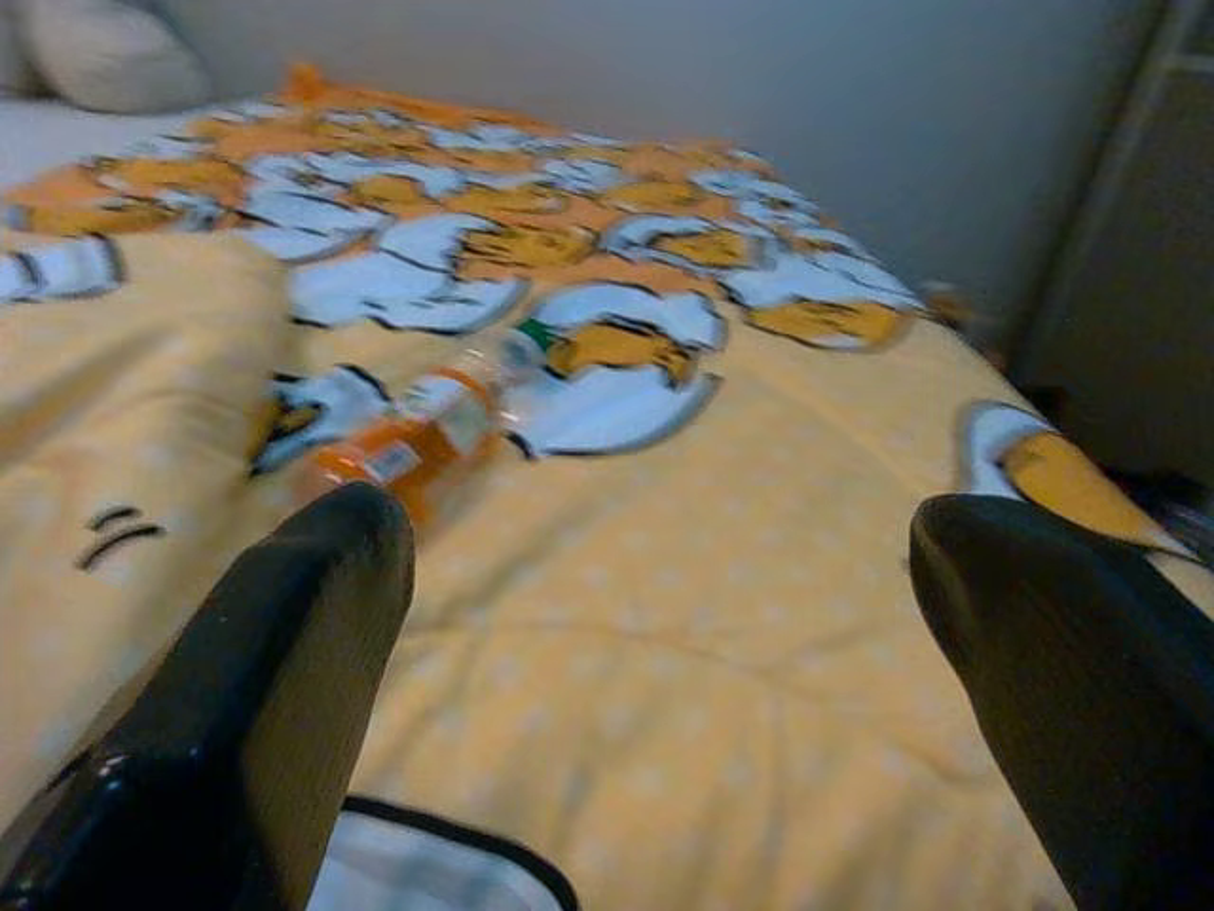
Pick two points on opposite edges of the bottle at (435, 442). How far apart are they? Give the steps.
True size ≈ 5.6 cm
Endpoints: (402, 396), (470, 490)
Apparent size = √((470 − 402)² + (490 − 396)²) = 116 px
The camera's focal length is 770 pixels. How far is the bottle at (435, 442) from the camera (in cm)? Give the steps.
Depth = focal length × true size ÷ apparent size = 770 × 5.6 ÷ 116 = 37.2 cm
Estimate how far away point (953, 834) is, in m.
0.269
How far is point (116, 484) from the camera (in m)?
0.279
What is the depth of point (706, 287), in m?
0.628
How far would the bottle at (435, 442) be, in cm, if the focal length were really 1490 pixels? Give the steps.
Depth = focal length × true size ÷ apparent size = 1490 × 5.6 ÷ 116 = 71.9 cm
